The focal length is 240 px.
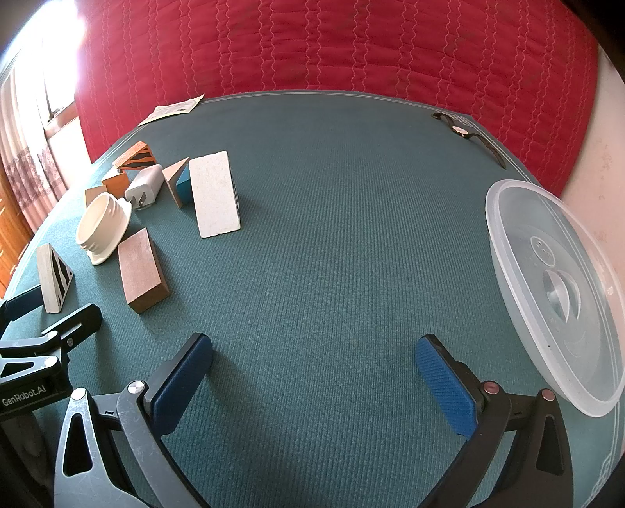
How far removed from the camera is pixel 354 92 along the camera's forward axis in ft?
1.35

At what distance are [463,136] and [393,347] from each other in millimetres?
376

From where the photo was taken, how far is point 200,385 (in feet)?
0.32

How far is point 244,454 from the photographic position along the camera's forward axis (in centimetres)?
7.9

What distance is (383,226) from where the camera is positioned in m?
0.16

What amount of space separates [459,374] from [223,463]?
10.5 cm

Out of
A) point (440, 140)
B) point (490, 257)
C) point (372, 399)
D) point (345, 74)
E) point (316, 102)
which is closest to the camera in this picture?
point (372, 399)

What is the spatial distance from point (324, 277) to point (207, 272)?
72mm

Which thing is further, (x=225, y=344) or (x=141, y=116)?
(x=141, y=116)

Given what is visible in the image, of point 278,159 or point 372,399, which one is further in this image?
point 278,159

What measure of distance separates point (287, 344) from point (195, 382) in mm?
48

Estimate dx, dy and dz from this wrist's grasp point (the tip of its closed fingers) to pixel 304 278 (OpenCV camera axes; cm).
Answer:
(-0.6, -2.9, 0.8)

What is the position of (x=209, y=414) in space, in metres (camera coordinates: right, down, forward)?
(-0.049, 0.069, 0.089)

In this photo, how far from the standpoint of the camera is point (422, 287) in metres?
0.13

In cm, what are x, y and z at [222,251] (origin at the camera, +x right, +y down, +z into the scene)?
(-5.9, -0.9, 14.9)

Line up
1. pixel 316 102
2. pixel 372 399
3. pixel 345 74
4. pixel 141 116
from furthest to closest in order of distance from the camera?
pixel 141 116 → pixel 345 74 → pixel 316 102 → pixel 372 399

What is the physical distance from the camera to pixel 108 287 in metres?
0.13

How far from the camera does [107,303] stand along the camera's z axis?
0.399ft

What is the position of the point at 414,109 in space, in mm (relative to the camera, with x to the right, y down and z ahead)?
(197, -305, 368)

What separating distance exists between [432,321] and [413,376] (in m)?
0.03

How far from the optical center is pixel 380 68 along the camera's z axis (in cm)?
37.5

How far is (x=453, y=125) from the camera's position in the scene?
318mm

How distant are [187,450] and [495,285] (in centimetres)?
20.8

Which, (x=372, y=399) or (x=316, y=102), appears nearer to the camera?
(x=372, y=399)

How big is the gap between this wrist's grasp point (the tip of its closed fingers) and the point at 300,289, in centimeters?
2.5

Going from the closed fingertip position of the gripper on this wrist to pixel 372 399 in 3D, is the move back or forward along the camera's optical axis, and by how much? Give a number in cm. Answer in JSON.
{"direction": "back", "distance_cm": 3.3}

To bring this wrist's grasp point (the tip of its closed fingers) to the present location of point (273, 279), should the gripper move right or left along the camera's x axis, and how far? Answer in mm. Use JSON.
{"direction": "left", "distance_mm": 24}
